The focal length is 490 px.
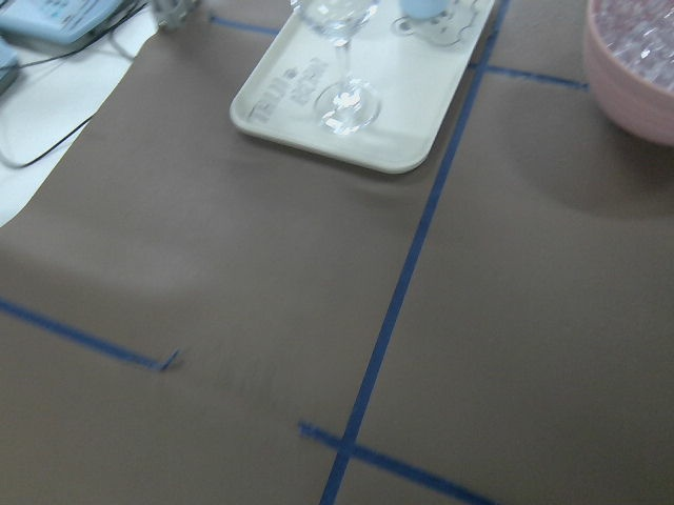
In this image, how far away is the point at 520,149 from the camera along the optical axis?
1.563 feet

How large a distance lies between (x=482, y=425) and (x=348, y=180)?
0.253m

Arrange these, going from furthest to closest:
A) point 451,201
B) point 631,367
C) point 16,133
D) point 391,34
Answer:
point 16,133 > point 391,34 > point 451,201 > point 631,367

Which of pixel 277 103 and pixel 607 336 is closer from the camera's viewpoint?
pixel 607 336

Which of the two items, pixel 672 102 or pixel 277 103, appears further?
pixel 277 103

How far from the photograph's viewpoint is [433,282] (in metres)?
0.423

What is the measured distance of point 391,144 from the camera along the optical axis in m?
0.496

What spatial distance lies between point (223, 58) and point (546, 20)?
0.376 metres

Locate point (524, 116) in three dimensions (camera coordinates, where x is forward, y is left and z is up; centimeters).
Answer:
(49.4, -18.9, 14.1)

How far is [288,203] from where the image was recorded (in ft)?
1.569

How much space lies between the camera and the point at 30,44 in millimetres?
732

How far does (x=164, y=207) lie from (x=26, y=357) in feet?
0.596

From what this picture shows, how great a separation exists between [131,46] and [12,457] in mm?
533

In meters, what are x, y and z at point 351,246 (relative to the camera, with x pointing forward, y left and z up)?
(0.448, -0.012, 0.008)

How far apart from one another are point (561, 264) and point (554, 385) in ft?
0.344

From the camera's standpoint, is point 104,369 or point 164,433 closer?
point 164,433

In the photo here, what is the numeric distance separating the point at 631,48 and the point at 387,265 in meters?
0.293

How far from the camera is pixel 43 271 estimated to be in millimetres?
473

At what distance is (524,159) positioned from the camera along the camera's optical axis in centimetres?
47.1

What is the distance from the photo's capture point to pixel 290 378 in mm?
397

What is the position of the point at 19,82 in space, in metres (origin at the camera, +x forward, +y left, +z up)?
(0.688, 0.449, 0.244)

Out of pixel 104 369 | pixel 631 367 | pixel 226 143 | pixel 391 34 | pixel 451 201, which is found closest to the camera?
pixel 631 367

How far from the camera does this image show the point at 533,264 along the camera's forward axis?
0.420 meters
